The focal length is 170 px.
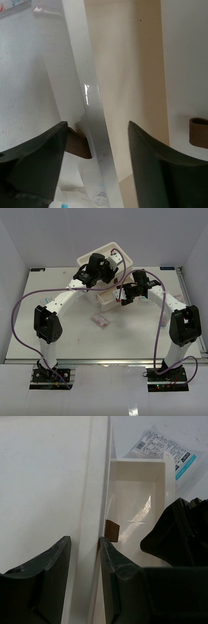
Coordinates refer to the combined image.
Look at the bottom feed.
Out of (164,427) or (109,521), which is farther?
(164,427)

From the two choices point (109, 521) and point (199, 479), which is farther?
point (199, 479)

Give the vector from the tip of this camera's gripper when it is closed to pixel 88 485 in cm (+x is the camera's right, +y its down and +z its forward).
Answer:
(0.2, -5.0, 0.8)

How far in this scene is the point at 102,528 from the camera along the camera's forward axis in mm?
150

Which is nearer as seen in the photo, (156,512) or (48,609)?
(48,609)

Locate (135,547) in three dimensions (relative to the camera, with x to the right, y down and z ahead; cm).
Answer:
(5.6, 4.8, 30.3)

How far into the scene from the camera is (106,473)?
6.29 inches

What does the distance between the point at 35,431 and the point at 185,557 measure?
0.666 feet

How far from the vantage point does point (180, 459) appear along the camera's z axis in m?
0.356

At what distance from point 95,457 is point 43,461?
0.190 feet

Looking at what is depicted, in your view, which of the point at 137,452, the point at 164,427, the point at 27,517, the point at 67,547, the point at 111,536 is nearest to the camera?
the point at 67,547

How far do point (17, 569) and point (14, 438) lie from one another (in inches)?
6.81

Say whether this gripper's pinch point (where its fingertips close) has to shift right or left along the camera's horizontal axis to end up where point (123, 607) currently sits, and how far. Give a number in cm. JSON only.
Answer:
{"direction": "right", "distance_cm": 2.2}

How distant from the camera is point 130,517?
1.035 ft

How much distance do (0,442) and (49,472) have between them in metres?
0.076

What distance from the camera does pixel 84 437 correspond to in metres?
0.177

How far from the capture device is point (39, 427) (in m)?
0.186

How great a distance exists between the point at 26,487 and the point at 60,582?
0.119 meters

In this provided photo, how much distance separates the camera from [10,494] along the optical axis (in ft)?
0.566

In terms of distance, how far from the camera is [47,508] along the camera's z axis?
16.4cm

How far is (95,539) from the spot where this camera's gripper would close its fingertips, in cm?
1.0

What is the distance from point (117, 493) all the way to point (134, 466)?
65mm

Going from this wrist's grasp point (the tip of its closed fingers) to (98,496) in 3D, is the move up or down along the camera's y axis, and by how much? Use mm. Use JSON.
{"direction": "up", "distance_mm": 39}

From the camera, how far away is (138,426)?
440 mm

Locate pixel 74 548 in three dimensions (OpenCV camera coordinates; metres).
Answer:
(-0.027, 0.026, 0.151)

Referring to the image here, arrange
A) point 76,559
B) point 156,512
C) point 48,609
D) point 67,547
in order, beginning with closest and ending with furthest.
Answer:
point 48,609
point 67,547
point 76,559
point 156,512

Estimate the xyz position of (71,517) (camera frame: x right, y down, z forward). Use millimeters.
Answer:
(-31, -3, 160)
